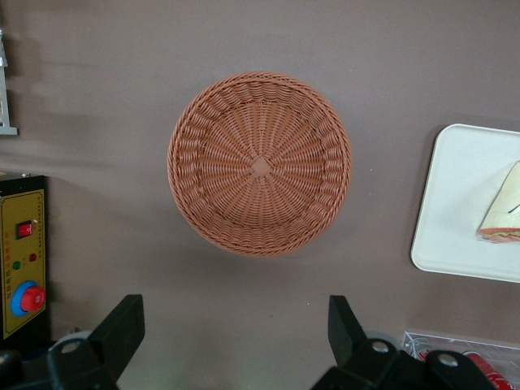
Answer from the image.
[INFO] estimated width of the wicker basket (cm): 28.9
